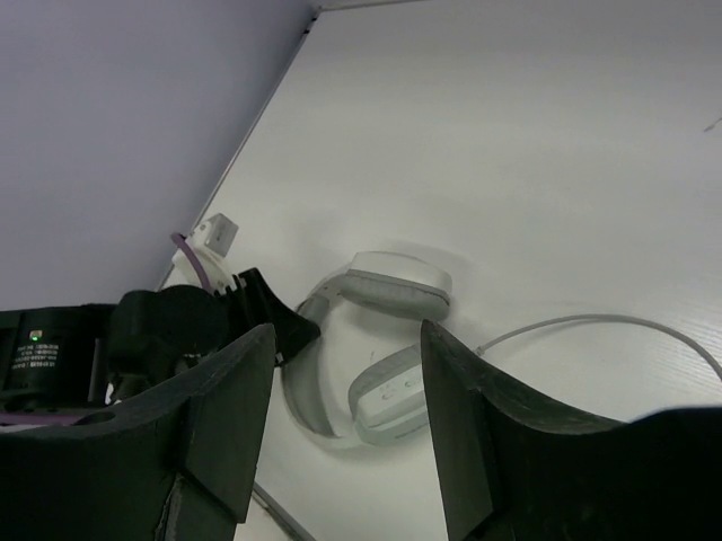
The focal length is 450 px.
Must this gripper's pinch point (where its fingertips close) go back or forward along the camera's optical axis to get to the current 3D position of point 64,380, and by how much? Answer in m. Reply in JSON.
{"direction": "forward", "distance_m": 0.153}

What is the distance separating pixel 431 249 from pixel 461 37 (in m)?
0.313

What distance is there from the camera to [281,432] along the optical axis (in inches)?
20.03

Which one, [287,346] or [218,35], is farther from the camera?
[218,35]

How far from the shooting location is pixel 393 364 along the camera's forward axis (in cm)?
37.1

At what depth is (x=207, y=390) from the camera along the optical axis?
8.8 centimetres

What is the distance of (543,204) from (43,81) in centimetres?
66.9

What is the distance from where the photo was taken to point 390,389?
35.6cm

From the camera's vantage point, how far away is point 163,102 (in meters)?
0.721

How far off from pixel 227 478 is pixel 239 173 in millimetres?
714

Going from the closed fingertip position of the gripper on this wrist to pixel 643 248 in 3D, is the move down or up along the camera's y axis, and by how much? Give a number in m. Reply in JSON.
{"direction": "up", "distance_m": 0.041}

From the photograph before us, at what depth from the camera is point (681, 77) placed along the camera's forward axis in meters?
0.421

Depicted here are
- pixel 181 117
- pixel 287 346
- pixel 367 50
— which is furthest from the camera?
pixel 181 117

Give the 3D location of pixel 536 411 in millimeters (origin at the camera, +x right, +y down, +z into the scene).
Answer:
(29, 23, 74)

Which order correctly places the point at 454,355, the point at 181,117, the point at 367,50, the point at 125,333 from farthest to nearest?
1. the point at 181,117
2. the point at 367,50
3. the point at 125,333
4. the point at 454,355

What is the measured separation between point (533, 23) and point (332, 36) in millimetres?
356

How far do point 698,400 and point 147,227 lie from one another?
0.782m

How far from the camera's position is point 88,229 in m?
0.701

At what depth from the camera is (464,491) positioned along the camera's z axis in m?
0.087

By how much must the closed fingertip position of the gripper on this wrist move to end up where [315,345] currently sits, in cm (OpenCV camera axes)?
(-5.0, 6.4, 36.9)

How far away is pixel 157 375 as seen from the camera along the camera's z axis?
0.294 meters

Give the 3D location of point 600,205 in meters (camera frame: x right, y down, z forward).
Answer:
(0.223, -0.064, 0.417)

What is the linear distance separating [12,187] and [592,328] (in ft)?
2.446

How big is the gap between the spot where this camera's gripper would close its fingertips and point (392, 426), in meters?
0.227

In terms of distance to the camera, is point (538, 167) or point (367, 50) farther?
point (367, 50)

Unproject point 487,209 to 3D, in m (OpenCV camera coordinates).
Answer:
(0.134, -0.069, 0.478)

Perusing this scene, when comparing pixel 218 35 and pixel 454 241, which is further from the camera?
pixel 218 35
